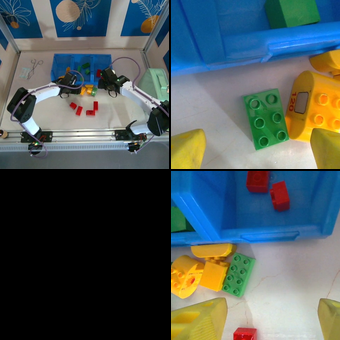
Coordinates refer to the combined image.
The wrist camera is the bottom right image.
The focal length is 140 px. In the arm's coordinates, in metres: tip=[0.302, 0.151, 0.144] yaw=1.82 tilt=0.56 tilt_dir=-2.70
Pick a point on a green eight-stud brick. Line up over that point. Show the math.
Green eight-stud brick: pixel (239, 274)
Going straight down, the gripper lands at: (282, 282)
Error right in the image ~ -0.065 m
Error up in the image ~ 0.015 m
Image right, in the arm's axes = (cos(yaw), sin(yaw)) = (cos(1.82), sin(1.82)) = (-0.247, 0.969)
Image up, in the arm's axes = (-sin(yaw), cos(yaw)) = (-0.969, -0.247)
Move = error right * image right + error up * image up = -0.065 * (-0.247, 0.969) + 0.015 * (-0.969, -0.247) = (0.002, -0.067) m
New position = tip + move = (0.302, 0.151) + (0.002, -0.067) = (0.304, 0.084) m
Length of the move = sqrt(0.002**2 + (-0.067)**2) = 0.067 m
Already lined up (within 0.02 m)? 0.067 >= 0.02, so no
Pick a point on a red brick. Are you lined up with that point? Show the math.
Red brick: pixel (244, 334)
Going straight down, the gripper lands at: (282, 282)
Error right in the image ~ -0.055 m
Error up in the image ~ -0.075 m
Image right, in the arm's axes = (cos(yaw), sin(yaw)) = (cos(1.82), sin(1.82)) = (-0.247, 0.969)
Image up, in the arm's axes = (-sin(yaw), cos(yaw)) = (-0.969, -0.247)
Move = error right * image right + error up * image up = -0.055 * (-0.247, 0.969) + (-0.075) * (-0.969, -0.247) = (0.086, -0.035) m
New position = tip + move = (0.302, 0.151) + (0.086, -0.035) = (0.388, 0.116) m
Length of the move = sqrt(0.086**2 + (-0.035)**2) = 0.093 m
Lined up (within 0.02 m)? 0.093 >= 0.02, so no
